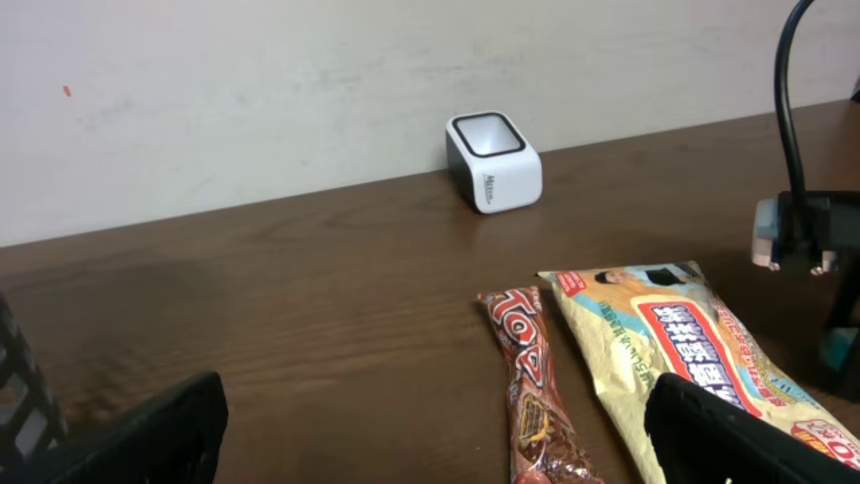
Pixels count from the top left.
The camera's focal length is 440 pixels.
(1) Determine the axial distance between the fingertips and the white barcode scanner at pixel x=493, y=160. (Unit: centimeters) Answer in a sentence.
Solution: The gripper's remaining advance to be level with the white barcode scanner at pixel x=493, y=160 is 42.1 centimeters.
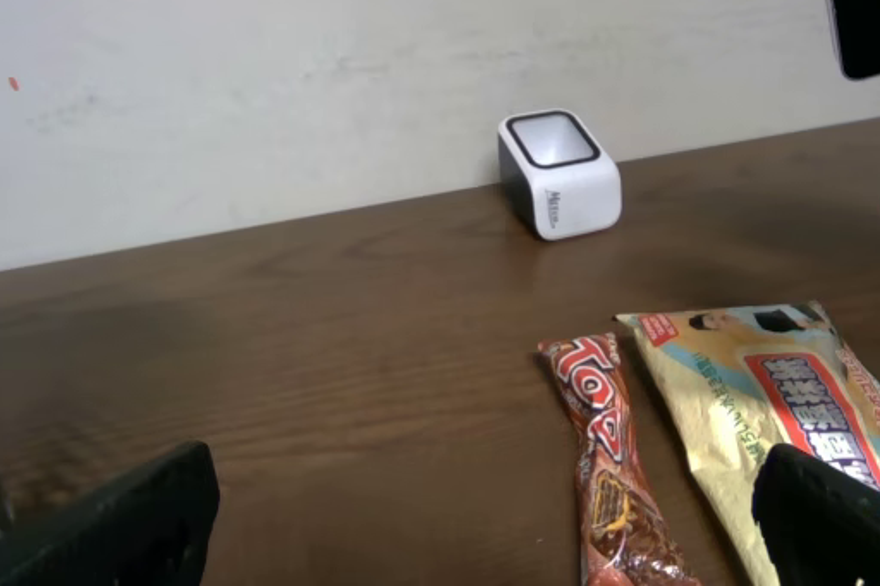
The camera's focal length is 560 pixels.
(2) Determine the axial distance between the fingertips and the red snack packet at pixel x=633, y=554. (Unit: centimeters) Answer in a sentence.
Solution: The gripper's remaining advance to be level with the red snack packet at pixel x=633, y=554 is 8.8 centimeters.
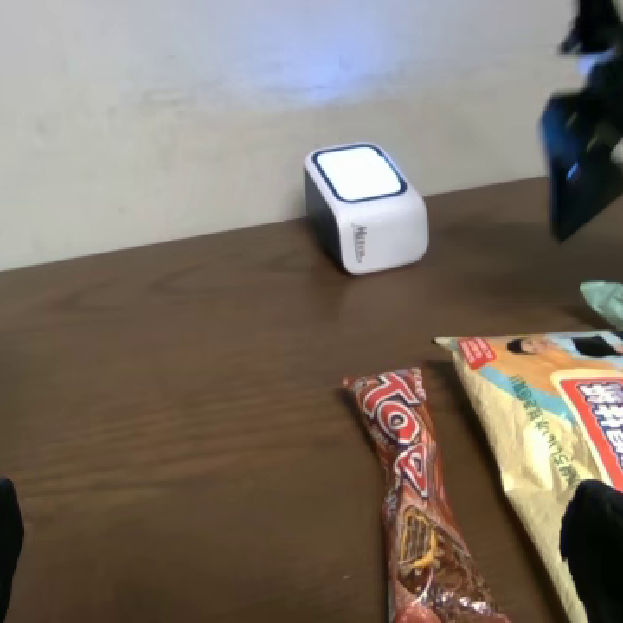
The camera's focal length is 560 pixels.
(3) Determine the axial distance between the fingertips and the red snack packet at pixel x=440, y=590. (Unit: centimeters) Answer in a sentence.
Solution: The gripper's remaining advance to be level with the red snack packet at pixel x=440, y=590 is 8.8 centimeters.
